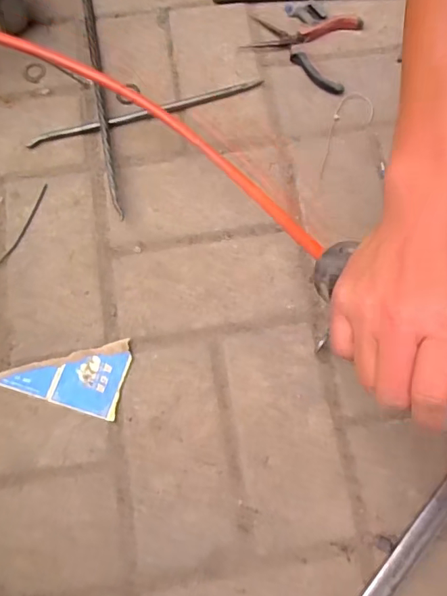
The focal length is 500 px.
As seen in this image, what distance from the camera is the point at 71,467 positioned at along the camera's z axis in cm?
44.0

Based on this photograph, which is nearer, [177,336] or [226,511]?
[226,511]

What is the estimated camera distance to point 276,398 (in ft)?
1.501

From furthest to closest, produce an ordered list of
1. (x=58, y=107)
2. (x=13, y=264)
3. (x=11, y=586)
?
(x=58, y=107)
(x=13, y=264)
(x=11, y=586)

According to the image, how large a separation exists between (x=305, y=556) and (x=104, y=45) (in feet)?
1.849

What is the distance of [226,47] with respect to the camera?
560 millimetres

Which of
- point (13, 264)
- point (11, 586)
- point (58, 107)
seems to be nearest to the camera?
point (11, 586)

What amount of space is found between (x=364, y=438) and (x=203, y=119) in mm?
366

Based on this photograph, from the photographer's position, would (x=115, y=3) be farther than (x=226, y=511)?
Yes

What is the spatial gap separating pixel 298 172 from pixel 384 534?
0.354m

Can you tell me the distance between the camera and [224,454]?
0.444m

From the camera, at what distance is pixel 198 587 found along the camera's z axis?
41.5cm

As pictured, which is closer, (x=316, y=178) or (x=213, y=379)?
(x=213, y=379)

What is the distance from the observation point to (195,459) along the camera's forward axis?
44.3cm

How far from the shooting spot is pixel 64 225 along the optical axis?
0.508 meters

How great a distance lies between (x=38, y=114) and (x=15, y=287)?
19.8 centimetres

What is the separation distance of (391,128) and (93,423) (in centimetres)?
43.0

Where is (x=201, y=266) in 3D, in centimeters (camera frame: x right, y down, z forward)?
(-2.2, -3.2, 49.7)

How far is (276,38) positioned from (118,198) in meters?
0.264

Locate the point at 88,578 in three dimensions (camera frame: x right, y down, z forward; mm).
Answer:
(-112, 233, 418)

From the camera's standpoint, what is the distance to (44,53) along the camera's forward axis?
47.4 cm

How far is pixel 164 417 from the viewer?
0.454m

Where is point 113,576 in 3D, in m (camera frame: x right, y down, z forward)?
(-0.092, 0.232, 0.419)
